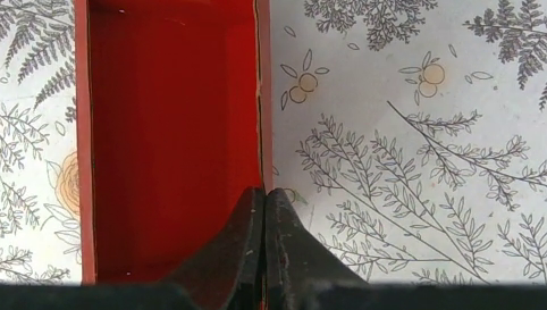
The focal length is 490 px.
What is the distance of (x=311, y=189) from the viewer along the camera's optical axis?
0.251 metres

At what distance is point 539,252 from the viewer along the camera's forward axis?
232 millimetres

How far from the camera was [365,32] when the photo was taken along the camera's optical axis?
0.791 feet

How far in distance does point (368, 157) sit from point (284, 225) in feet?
0.473

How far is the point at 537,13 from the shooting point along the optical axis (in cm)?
22.6

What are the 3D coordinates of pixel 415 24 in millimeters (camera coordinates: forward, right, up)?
(236, 69, 63)

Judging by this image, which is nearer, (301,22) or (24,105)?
(301,22)

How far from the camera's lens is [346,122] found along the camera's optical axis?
24.6 cm

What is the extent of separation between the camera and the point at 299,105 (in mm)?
250

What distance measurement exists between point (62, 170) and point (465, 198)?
0.216m

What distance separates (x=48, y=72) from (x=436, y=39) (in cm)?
21.1

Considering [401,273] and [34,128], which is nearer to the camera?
[401,273]

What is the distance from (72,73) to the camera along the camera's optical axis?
0.273 meters

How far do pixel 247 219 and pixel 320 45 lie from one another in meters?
0.153

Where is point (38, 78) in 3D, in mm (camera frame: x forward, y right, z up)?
(277, -135, 44)

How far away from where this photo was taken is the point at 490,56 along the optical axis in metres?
0.231

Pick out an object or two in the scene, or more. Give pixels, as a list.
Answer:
- box (169, 119)
